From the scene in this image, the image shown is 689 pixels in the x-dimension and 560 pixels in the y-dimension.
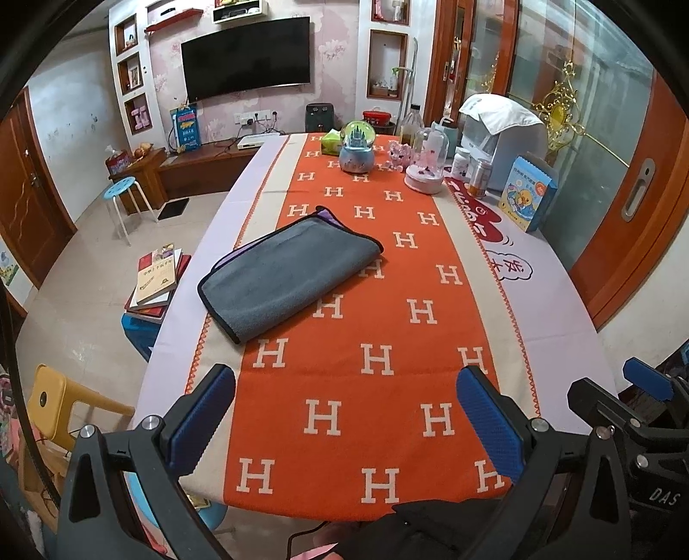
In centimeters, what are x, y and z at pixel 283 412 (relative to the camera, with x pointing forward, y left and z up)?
(30.9, 7.5, -15.3)

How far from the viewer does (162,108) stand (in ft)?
5.19

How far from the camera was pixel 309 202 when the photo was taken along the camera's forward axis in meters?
0.60

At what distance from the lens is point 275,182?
26.30 inches

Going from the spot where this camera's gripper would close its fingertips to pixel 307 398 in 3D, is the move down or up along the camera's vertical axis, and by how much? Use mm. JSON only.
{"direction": "down", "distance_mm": 103}

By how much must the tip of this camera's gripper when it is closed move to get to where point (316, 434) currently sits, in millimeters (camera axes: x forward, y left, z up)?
(161, 32, -141)

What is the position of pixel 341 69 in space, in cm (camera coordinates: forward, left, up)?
(156.4, 1.3, 178.1)

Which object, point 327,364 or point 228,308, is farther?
point 228,308

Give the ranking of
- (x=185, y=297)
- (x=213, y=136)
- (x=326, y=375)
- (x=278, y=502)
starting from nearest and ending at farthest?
1. (x=278, y=502)
2. (x=326, y=375)
3. (x=185, y=297)
4. (x=213, y=136)

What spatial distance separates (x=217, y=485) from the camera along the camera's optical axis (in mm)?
236

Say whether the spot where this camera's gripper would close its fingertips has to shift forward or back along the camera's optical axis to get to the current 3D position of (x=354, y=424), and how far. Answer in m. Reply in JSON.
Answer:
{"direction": "forward", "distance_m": 0.171}

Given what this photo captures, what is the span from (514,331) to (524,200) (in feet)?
1.28

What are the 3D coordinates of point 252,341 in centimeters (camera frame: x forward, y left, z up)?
(37.0, 13.4, -7.3)

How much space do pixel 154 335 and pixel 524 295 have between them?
1.00 m

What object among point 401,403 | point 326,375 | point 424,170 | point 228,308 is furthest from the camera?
point 424,170

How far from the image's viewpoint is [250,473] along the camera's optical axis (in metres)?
0.25

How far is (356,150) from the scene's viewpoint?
65.4cm

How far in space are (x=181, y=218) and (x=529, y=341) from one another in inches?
90.77

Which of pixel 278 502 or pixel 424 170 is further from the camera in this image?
pixel 424 170

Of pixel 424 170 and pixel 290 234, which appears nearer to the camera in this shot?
pixel 290 234

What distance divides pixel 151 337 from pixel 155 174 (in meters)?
1.92

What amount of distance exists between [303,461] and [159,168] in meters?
2.54

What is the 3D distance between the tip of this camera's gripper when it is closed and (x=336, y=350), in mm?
242

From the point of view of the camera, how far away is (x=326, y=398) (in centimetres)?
32.3

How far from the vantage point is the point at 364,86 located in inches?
64.35

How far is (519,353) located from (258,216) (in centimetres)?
59.6

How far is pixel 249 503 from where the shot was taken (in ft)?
0.74
